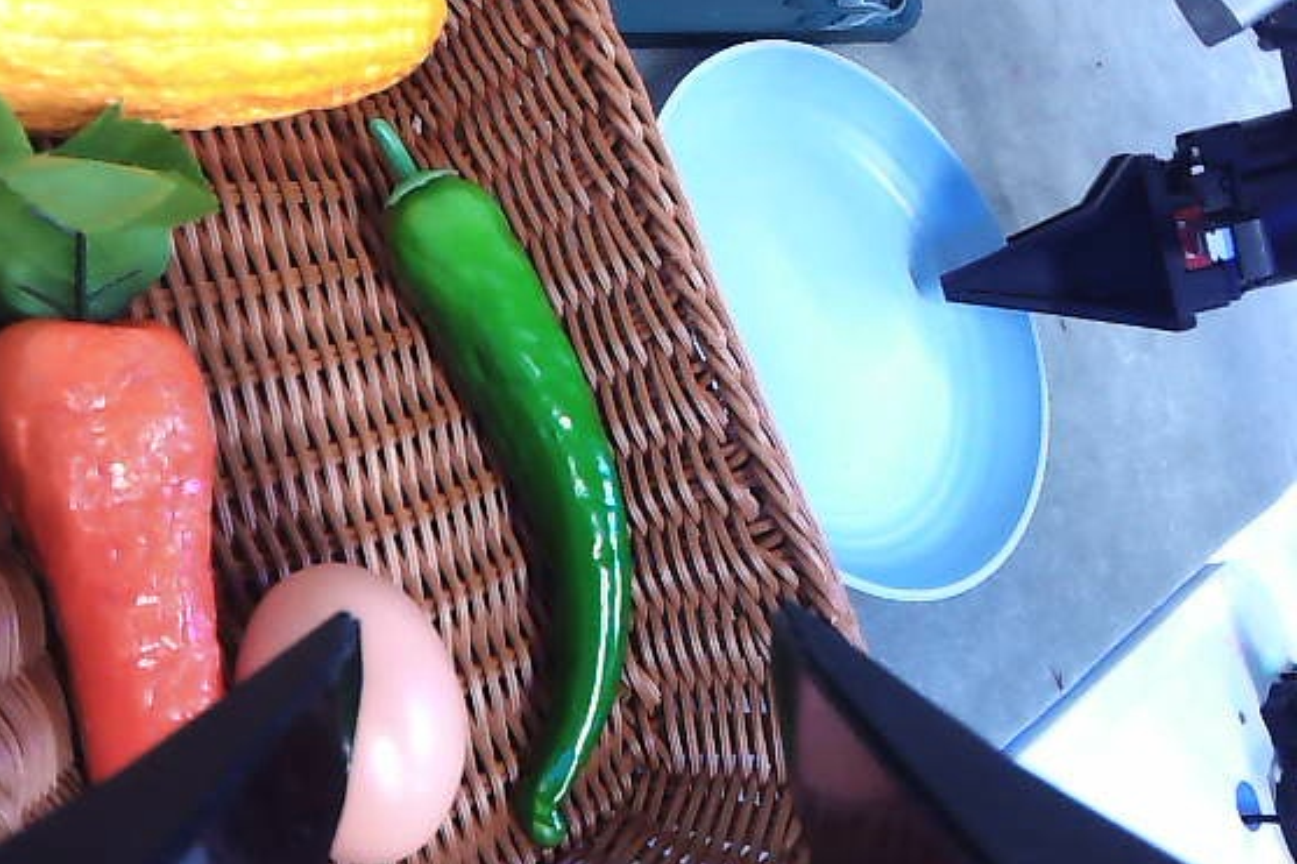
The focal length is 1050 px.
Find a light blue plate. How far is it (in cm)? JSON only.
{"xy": [834, 201], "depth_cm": 42.2}
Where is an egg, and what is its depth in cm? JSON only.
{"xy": [408, 753], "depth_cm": 21.1}
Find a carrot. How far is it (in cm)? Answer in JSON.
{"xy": [89, 411], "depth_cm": 19.5}
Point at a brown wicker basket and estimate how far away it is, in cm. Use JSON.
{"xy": [352, 462], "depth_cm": 26.0}
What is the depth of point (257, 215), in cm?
26.3
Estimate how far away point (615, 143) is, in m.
0.28
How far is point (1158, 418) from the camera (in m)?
0.52
